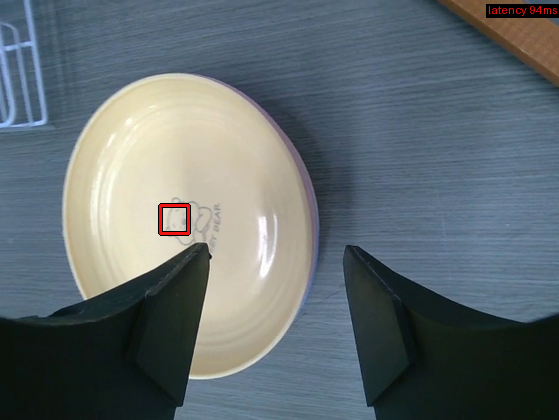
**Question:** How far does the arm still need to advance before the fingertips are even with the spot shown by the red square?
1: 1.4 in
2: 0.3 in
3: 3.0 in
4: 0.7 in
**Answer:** 3

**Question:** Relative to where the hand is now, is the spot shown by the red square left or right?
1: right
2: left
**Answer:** 2

